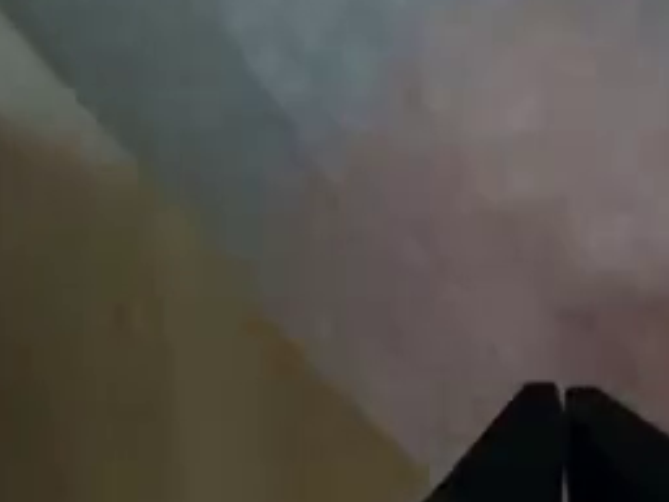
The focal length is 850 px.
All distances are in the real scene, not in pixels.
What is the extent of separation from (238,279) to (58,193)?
7.6 cm

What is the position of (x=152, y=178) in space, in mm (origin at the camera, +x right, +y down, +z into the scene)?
(-54, -22, 268)

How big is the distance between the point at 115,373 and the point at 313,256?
0.222 feet

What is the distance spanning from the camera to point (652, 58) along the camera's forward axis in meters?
0.207

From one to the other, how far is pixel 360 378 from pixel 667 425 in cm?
7.7

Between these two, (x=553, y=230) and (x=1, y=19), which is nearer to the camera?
(x=553, y=230)

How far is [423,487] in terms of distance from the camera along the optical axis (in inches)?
7.89

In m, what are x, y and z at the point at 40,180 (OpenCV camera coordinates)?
(-0.092, -0.022, 0.289)

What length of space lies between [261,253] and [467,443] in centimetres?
8.1

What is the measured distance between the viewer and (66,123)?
0.957ft

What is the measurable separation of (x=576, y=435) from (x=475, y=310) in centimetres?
12.2

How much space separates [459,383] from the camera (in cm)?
20.4

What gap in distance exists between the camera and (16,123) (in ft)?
0.990

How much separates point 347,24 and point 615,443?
0.193 meters

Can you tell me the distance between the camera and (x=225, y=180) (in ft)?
0.839

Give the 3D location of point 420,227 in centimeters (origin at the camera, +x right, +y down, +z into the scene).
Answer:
(2.3, -0.6, 22.2)

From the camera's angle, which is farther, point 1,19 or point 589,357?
point 1,19

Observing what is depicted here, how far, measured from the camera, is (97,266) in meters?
0.267

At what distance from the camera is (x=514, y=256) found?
0.208 metres

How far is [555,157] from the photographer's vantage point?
0.211 m
